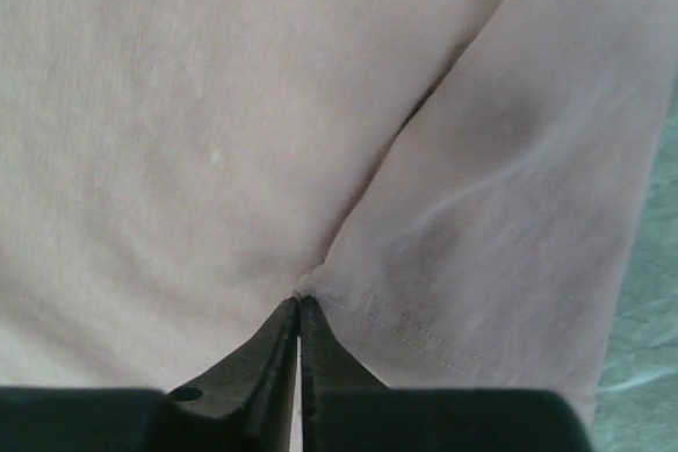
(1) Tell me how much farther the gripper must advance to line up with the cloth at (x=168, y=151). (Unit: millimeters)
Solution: About 16 millimeters
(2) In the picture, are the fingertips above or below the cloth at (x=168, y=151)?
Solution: Below
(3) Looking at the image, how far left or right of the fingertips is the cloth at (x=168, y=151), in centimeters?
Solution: Left 3.4 centimeters
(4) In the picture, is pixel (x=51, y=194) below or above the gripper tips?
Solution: Above
